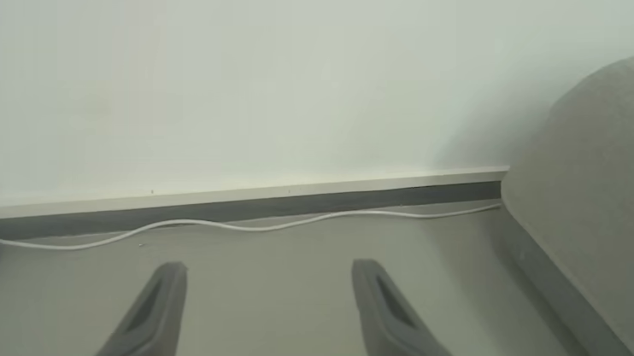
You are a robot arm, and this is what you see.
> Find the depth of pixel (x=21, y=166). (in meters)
0.536
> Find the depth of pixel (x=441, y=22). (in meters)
0.583
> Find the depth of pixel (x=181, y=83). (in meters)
0.533
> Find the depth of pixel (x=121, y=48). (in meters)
0.487
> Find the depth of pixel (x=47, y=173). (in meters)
0.554
